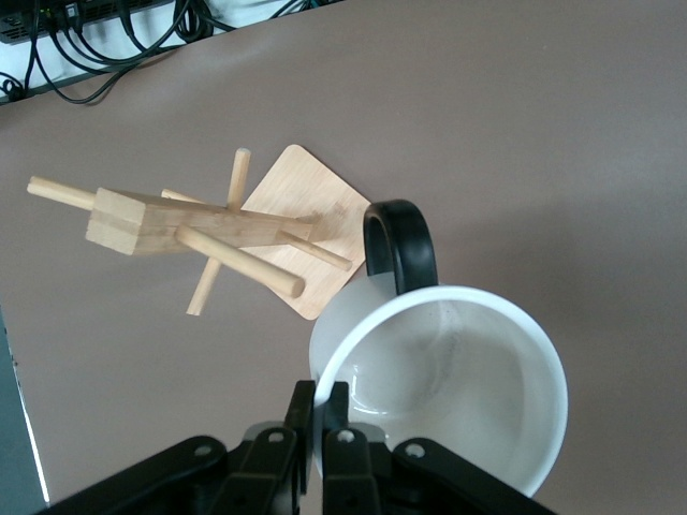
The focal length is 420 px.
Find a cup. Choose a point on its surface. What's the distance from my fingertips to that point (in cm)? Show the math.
Where the fingertips would meet: pixel (320, 419), depth ≈ 16.4 cm
Cup: pixel (449, 365), depth ≈ 22.4 cm
Ahead = object depth - fingertip depth = 22.4 - 16.4 = 6.0 cm
Right of the fingertips ≈ 6.5 cm
Down from the fingertips ≈ -0.7 cm
Straight-line distance = √(ahead² + right² + down²) = √(6.0² + 6.5² + (-0.7)²) = 8.9 cm
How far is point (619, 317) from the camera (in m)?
0.472
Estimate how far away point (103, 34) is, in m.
0.549
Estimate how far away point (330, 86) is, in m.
0.506
